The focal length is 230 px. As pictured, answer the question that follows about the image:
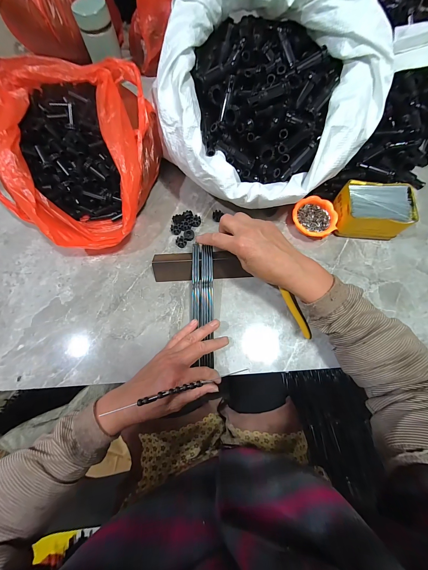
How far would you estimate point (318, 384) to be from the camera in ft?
3.375

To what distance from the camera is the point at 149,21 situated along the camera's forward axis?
17.92 inches

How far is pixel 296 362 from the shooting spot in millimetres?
367

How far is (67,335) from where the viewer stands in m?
0.373

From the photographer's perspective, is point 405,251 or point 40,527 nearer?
point 40,527

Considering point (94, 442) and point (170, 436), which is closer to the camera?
point (94, 442)

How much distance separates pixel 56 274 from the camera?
0.402 meters

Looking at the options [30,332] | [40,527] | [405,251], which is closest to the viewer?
[40,527]

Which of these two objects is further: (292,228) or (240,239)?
(292,228)

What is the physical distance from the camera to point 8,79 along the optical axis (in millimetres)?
377

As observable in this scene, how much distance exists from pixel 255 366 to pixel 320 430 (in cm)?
85.0

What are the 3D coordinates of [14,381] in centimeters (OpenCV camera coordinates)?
(-30.4, 14.7, 35.4)

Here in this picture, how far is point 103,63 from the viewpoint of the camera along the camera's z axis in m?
0.371

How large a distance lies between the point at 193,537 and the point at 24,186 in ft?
1.587

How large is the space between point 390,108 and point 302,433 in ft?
2.226

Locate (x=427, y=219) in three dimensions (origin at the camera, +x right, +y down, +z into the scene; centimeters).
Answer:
(41.4, -12.7, 45.1)

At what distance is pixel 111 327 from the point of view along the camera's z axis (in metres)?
0.377

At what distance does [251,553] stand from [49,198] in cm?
49.0

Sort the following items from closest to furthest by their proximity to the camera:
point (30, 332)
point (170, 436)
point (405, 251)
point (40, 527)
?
point (40, 527) < point (30, 332) < point (405, 251) < point (170, 436)

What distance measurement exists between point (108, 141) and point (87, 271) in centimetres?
20.9

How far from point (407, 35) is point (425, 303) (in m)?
0.523

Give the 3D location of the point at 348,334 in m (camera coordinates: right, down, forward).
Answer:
(0.172, 0.064, 0.297)

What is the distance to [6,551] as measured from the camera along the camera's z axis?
0.232m
